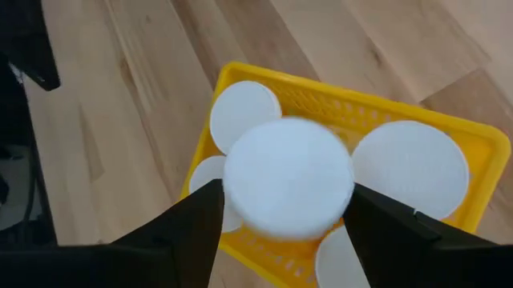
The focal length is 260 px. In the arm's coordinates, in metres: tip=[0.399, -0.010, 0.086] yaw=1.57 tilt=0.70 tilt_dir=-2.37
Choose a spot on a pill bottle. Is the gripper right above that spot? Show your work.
Pill bottle: at (288, 178)
Going straight down, the gripper lands at: (286, 188)
Error right in the image ≈ 0.010 m
Error up in the image ≈ 0.005 m
Image right, in the arm's axes = (cos(yaw), sin(yaw)) = (cos(1.57), sin(1.57)) = (0.001, 1.000)
Image up, in the arm's axes = (-sin(yaw), cos(yaw)) = (-1.000, 0.001)
Move = error right * image right + error up * image up = 0.010 * (0.001, 1.000) + 0.005 * (-1.000, 0.001) = (-0.005, 0.010) m
Target = tip + move = (0.399, -0.010) + (-0.005, 0.010) = (0.394, 0.000) m
Length of the move = sqrt((-0.005)^2 + 0.010^2) = 0.011 m
Lined up (within 0.02 m)? 0.011 < 0.02, so yes
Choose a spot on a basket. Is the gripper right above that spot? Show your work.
Basket: at (481, 144)
Going straight down, the gripper lands at: (286, 188)
Error right in the image ≈ 0.072 m
Error up in the image ≈ 0.019 m
Image right, in the arm's axes = (cos(yaw), sin(yaw)) = (cos(1.57), sin(1.57)) = (0.001, 1.000)
Image up, in the arm's axes = (-sin(yaw), cos(yaw)) = (-1.000, 0.001)
Move = error right * image right + error up * image up = 0.072 * (0.001, 1.000) + 0.019 * (-1.000, 0.001) = (-0.019, 0.072) m
Target = tip + move = (0.399, -0.010) + (-0.019, 0.072) = (0.380, 0.062) m
Length of the move = sqrt((-0.019)^2 + 0.072^2) = 0.074 m
Lined up (within 0.02 m)? 0.074 >= 0.02, so no
